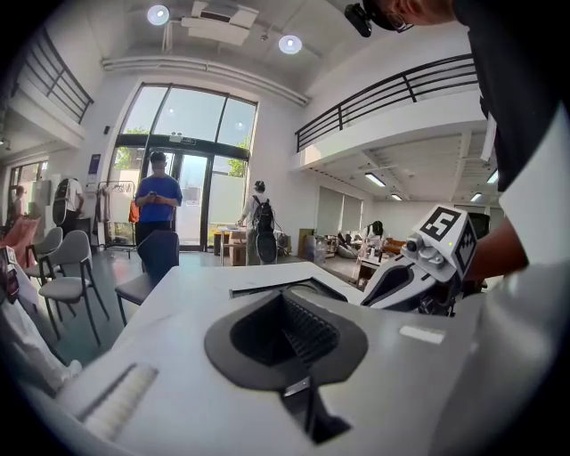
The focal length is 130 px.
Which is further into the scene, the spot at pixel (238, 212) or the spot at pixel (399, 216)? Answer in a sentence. That would be the spot at pixel (399, 216).
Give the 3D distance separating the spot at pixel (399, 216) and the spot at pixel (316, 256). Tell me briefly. About 4.42 m, straight-line.
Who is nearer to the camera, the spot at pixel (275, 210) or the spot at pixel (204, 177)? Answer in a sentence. I'd say the spot at pixel (204, 177).
